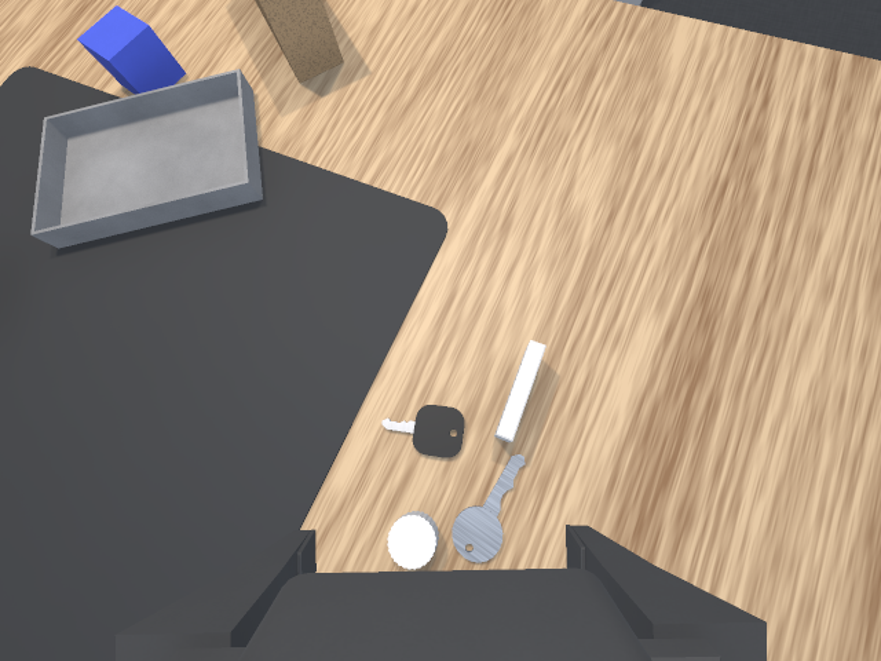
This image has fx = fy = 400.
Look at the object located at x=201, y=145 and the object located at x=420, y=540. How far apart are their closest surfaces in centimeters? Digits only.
21.9
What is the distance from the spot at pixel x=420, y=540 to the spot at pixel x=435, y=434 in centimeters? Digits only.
5.1
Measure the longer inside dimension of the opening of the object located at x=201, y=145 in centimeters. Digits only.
14.1
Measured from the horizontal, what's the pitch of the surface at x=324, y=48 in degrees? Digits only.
90
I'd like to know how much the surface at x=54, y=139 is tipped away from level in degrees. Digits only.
90
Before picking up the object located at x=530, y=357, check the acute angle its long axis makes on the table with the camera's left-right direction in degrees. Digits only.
68
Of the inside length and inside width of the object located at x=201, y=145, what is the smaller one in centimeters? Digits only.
9.3
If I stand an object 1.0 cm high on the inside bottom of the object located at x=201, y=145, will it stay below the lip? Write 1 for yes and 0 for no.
1
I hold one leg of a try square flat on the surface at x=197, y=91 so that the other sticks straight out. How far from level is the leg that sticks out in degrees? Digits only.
0
